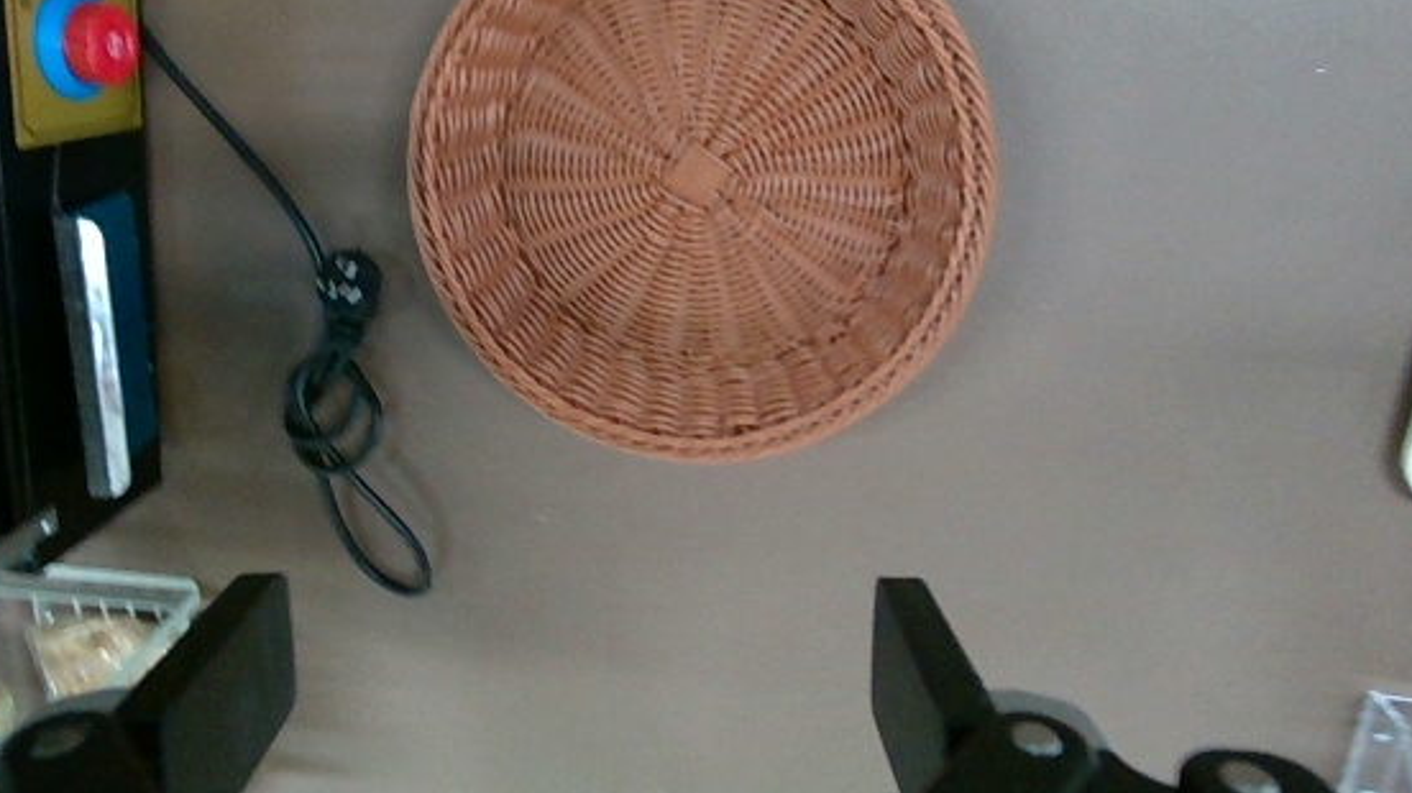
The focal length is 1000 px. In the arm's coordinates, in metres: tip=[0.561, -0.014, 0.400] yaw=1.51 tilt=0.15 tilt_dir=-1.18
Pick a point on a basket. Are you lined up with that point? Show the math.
Basket: at (707, 164)
Spot straight below the gripper: (733, 209)
Offset right in the picture ~ -0.013 m
Offset up in the picture ~ 0.023 m
Picture right, in the arm's axes = (cos(yaw), sin(yaw)) = (cos(1.51), sin(1.51)) = (0.061, 0.998)
Picture up, in the arm's axes = (-sin(yaw), cos(yaw)) = (-0.998, 0.061)
Move = offset right * picture right + offset up * picture up = -0.013 * (0.061, 0.998) + 0.023 * (-0.998, 0.061) = (-0.024, -0.012) m
Goal = tip + move = (0.561, -0.014) + (-0.024, -0.012) = (0.537, -0.026) m
Distance to move = sqrt((-0.024)**2 + (-0.012)**2) = 0.027 m
Lined up (within 0.02 m)? 0.027 >= 0.02, so no
